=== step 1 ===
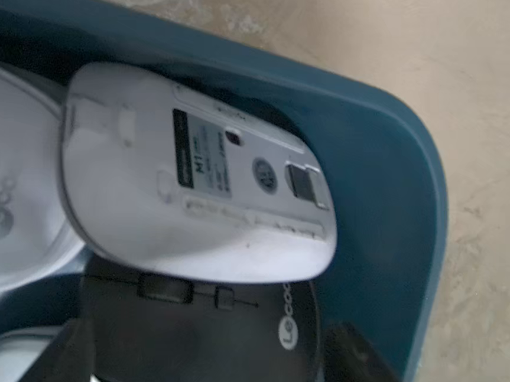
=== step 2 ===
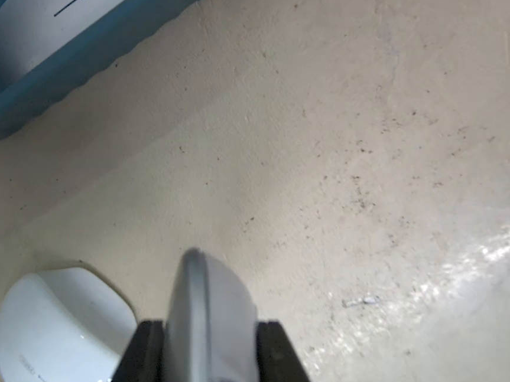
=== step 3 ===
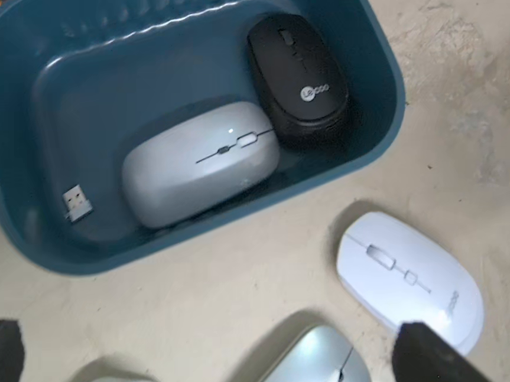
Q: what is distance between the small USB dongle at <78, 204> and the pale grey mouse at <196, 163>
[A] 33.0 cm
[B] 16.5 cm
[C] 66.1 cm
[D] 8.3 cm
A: [D]
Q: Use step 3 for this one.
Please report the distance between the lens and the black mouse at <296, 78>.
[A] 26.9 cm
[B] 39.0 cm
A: [A]
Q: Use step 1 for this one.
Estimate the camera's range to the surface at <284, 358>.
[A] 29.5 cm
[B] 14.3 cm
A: [B]
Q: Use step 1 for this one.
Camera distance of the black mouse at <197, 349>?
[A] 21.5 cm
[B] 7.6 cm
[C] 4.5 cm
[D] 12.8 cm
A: [D]
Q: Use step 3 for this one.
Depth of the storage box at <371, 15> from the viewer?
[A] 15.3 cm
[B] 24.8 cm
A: [B]
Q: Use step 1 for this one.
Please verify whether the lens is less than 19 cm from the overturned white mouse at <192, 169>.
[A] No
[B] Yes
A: [B]
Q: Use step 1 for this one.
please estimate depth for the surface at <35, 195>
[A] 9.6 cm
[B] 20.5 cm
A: [A]
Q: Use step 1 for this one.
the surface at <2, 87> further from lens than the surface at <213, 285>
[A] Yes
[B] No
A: [B]
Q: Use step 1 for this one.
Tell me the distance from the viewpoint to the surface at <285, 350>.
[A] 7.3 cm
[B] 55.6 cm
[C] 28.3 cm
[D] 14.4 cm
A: [D]
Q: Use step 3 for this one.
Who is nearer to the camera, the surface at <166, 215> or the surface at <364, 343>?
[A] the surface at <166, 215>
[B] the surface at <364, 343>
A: [A]
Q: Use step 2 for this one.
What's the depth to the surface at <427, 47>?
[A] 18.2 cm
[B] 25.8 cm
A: [A]
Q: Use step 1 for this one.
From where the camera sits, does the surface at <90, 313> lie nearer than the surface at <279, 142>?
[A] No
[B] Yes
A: [B]
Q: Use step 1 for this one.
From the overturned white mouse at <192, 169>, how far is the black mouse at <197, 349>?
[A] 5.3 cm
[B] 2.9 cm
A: [A]
